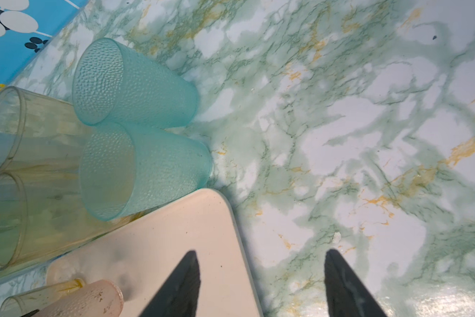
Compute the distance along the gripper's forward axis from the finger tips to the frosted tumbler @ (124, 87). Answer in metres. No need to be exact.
0.14 meters.
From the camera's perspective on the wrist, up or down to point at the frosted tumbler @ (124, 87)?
Up.
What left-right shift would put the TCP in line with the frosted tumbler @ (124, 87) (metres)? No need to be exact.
Left: 0.12 meters.
